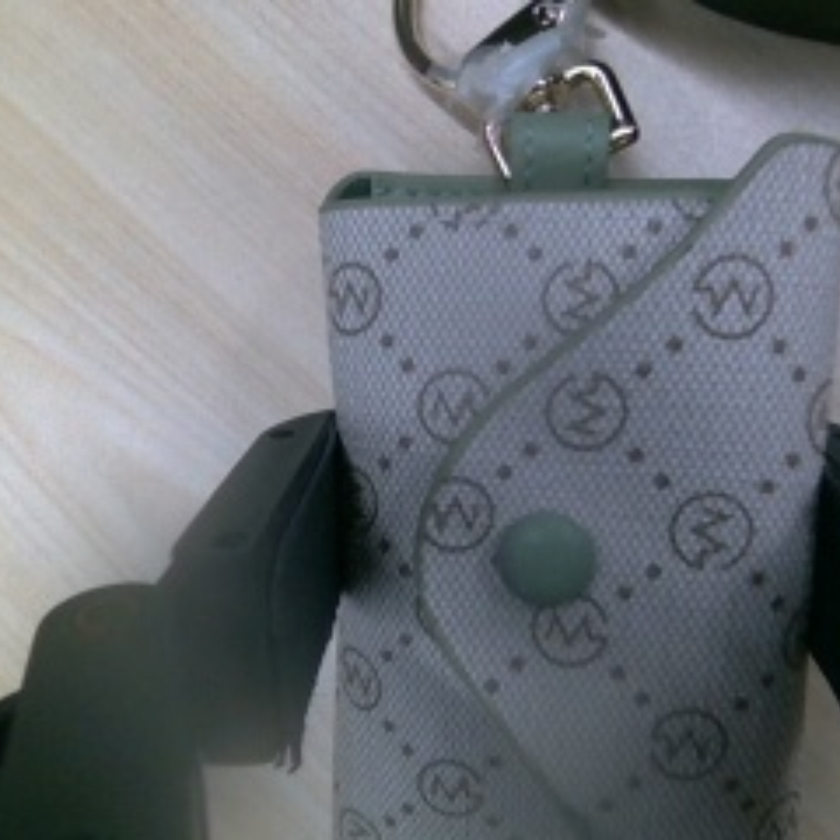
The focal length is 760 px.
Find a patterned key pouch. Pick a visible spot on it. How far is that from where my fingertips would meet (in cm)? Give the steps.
Where the fingertips would meet: pixel (545, 463), depth: about 11.2 cm
Patterned key pouch: pixel (586, 320), depth: about 7.1 cm
Ahead = object depth - fingertip depth = 7.1 - 11.2 = -4.1 cm
Right of the fingertips: about 0.1 cm
Down from the fingertips: about -1.6 cm
Total distance = sqrt(ahead^2 + right^2 + down^2) = sqrt((-4.1)^2 + 0.1^2 + (-1.6)^2) = 4.4 cm
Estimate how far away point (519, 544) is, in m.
0.07
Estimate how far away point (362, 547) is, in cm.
8.1
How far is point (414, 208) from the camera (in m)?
0.07
